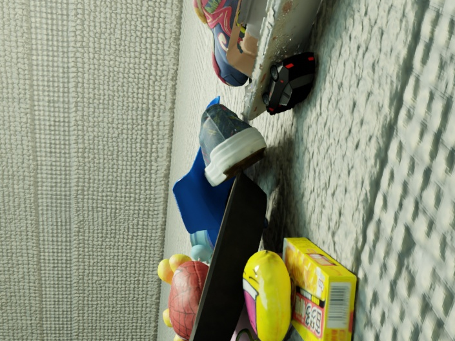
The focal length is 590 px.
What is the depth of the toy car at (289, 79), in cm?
63.2
